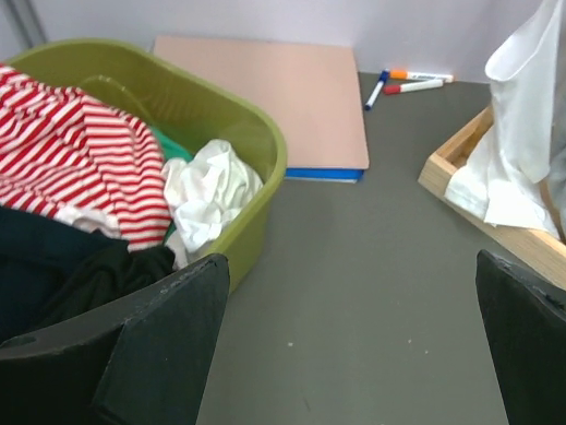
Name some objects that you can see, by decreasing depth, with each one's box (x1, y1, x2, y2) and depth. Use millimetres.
whiteboard marker: [389, 70, 455, 83]; 748 mm
whiteboard marker: [383, 80, 445, 95]; 743 mm
beige folder: [154, 36, 369, 169]; 645 mm
green cloth: [150, 127, 193, 162]; 483 mm
green plastic laundry basket: [8, 39, 287, 291]; 443 mm
white cloth: [162, 140, 263, 267]; 375 mm
white cloth: [55, 204, 121, 238]; 330 mm
black cloth: [33, 241, 174, 329]; 295 mm

